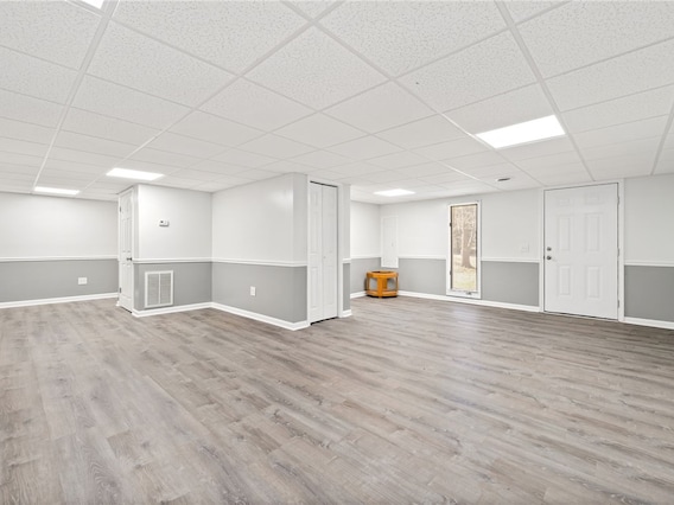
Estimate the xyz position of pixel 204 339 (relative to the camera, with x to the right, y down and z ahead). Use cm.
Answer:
(-174, 115, 440)

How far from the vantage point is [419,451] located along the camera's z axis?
1.97 meters

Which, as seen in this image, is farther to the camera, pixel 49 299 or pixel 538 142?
pixel 49 299

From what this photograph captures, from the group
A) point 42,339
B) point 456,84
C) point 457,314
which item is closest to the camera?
point 456,84

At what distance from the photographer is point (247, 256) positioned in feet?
19.2

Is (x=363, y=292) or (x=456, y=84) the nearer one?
(x=456, y=84)

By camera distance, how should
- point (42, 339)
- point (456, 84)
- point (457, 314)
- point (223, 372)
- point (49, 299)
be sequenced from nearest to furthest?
point (456, 84), point (223, 372), point (42, 339), point (457, 314), point (49, 299)

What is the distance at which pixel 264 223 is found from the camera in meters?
5.49

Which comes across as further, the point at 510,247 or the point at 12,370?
the point at 510,247

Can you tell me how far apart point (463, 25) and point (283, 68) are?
3.41 feet

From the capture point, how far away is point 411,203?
26.6ft

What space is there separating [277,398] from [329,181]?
369cm

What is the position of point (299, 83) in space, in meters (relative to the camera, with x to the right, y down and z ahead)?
(-0.25, -1.13, 2.23)

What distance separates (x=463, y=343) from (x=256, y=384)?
2.62 meters

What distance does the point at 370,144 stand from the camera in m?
3.51

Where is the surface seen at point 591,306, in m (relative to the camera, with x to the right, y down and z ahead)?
(4.31, 0.91, 5.56)

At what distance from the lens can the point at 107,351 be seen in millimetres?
3923

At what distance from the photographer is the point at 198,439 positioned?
2.12 meters

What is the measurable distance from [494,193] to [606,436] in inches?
212

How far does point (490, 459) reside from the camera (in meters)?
1.89

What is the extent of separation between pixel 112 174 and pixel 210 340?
302 cm

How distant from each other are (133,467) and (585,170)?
594 centimetres

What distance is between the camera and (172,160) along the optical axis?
4.25 metres
